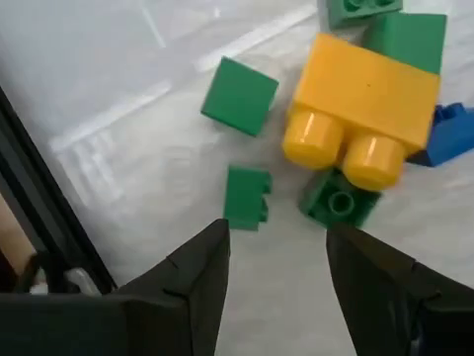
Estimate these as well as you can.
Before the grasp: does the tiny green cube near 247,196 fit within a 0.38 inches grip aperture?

no

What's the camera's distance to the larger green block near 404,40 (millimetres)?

152 millimetres

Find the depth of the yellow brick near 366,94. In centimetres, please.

14.7 centimetres

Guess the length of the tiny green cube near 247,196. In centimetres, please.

3.3 centimetres

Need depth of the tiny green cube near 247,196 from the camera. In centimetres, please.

16.3 centimetres

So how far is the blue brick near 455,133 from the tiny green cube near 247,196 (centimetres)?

10.9 centimetres

